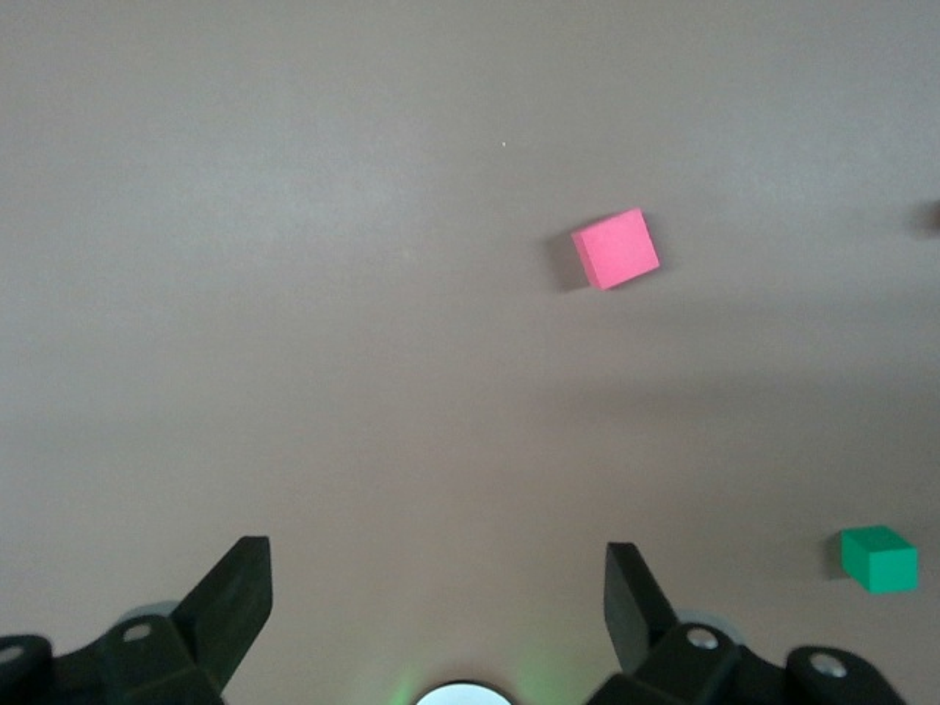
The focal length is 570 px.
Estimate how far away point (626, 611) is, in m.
0.130
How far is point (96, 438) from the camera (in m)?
0.656
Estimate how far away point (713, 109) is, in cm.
56.4
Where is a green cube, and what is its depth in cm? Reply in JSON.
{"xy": [879, 558], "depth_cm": 60.2}
